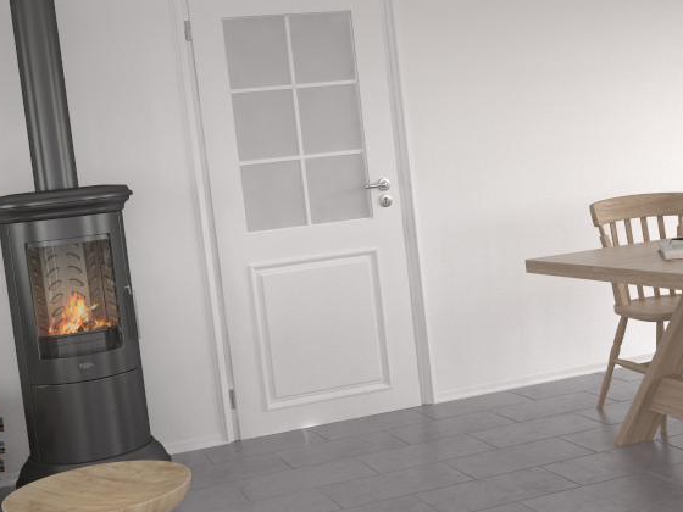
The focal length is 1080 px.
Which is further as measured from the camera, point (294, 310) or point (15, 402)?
point (294, 310)

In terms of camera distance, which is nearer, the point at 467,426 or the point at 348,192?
the point at 467,426

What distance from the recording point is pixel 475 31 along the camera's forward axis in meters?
5.10

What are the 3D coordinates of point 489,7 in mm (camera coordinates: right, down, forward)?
(702, -1175, 5121)

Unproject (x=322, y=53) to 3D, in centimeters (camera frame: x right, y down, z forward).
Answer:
(-8, -91, 488)

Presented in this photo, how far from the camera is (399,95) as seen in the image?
4.99 m

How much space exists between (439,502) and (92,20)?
2.44 meters

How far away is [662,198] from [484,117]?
3.12 ft

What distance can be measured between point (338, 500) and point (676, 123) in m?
2.87

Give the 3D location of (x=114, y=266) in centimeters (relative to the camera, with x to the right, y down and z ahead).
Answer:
(-85, 4, 406)

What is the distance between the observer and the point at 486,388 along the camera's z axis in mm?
5192

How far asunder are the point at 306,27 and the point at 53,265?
166 centimetres

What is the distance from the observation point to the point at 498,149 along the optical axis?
5163mm

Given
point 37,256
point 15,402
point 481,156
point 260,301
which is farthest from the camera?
point 481,156

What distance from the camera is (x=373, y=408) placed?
5.02 meters

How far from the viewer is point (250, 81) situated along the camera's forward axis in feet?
15.7

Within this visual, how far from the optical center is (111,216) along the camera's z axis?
160 inches

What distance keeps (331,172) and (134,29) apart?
1060 millimetres

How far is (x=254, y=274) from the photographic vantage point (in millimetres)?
4804

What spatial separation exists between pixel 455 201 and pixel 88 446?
2.07m

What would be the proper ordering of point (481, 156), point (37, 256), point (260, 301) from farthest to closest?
point (481, 156) → point (260, 301) → point (37, 256)

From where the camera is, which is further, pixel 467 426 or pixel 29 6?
pixel 467 426

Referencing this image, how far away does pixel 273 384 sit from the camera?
4854 millimetres
